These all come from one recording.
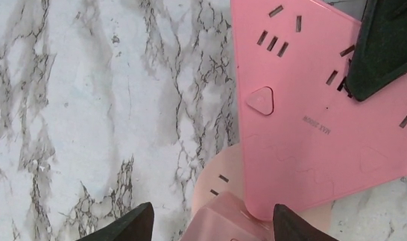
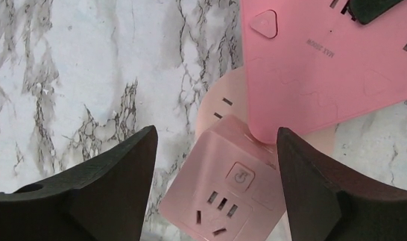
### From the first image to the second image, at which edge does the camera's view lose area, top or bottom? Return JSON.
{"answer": "top"}

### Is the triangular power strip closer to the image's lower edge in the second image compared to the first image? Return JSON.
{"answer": "no"}

